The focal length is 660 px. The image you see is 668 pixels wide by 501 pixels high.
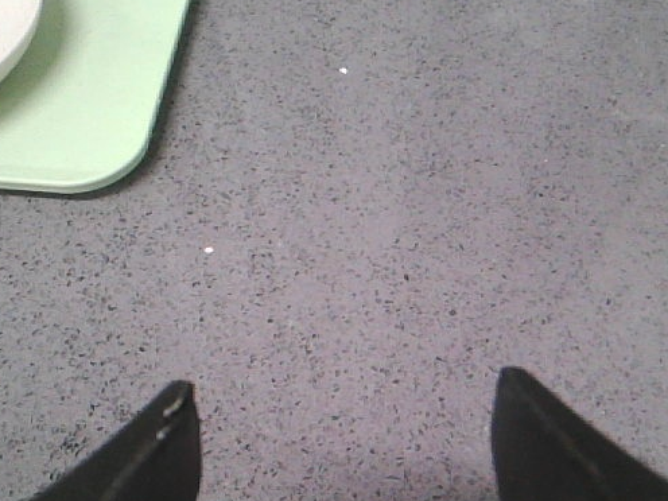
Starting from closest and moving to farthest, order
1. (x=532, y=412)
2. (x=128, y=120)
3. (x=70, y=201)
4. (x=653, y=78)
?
(x=532, y=412), (x=70, y=201), (x=128, y=120), (x=653, y=78)

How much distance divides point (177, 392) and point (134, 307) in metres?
0.201

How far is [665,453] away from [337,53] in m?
0.270

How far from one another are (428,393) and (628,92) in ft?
0.746

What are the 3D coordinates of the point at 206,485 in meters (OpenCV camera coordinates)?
(-0.021, 0.039, 0.110)

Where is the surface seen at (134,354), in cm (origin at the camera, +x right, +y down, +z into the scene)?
(-8.5, 4.4, 28.5)

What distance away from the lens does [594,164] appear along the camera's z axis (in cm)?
35.4

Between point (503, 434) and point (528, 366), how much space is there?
19.2 centimetres

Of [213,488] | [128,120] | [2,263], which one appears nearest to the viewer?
[213,488]

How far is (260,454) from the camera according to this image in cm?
26.5

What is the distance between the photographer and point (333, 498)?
0.257 m

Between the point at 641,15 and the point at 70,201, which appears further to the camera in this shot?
the point at 641,15

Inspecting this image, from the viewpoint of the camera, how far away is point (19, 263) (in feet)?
1.008

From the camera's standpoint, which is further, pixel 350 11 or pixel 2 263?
pixel 350 11

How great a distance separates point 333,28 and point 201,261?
0.595ft

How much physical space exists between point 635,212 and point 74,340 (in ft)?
0.904

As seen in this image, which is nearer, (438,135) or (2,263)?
(2,263)

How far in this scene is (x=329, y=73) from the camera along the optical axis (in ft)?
1.265

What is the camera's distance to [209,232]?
1.054 ft

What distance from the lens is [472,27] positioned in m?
0.413

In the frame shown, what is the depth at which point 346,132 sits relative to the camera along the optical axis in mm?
360

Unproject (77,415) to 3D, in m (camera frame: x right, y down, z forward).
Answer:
(-0.103, 0.066, 0.270)

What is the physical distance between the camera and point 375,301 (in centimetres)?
30.4
